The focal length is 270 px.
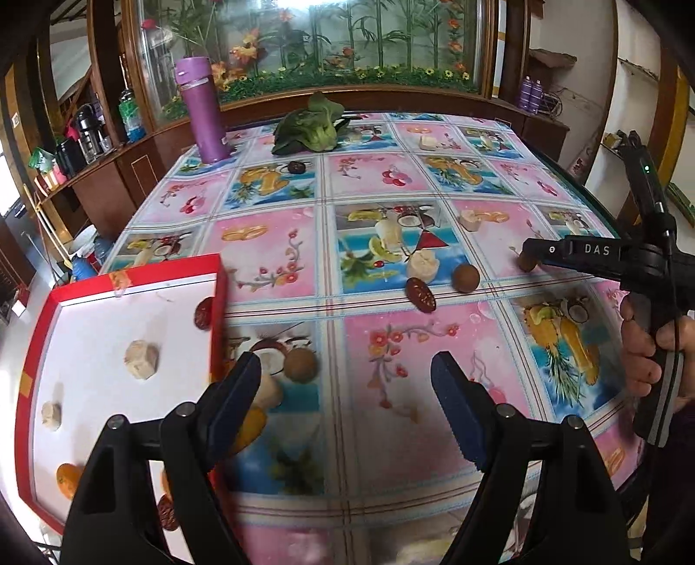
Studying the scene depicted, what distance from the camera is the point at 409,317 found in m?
0.200

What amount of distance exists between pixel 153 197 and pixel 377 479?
474mm

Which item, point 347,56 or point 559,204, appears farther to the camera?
point 347,56

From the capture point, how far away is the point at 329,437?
0.476ft

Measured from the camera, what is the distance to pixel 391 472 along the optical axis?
0.128m

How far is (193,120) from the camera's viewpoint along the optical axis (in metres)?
0.360

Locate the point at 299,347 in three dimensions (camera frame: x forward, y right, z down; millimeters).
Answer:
(169, -29, 40)

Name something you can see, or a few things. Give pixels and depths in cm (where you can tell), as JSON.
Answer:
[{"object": "purple bottle", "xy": [202, 113], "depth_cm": 35.4}, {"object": "brown round fruit", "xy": [300, 365], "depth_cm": 16.1}, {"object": "bok choy", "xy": [311, 128], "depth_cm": 36.9}, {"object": "date", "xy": [421, 294], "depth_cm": 19.8}, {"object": "orange", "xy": [67, 480]}, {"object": "red tray", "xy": [134, 277], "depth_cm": 19.9}]

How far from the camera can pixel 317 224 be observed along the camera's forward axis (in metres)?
0.276

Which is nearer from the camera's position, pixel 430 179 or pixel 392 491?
pixel 392 491

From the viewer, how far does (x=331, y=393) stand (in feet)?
0.538

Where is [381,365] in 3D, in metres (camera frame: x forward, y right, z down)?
(0.176, 0.025, 0.054)

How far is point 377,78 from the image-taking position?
1012mm

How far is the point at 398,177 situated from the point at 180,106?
4.335 ft

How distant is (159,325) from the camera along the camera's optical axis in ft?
0.628

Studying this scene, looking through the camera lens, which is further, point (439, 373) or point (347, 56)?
point (347, 56)

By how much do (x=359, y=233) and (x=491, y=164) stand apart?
0.321 m

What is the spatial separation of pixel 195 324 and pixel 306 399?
0.105 m
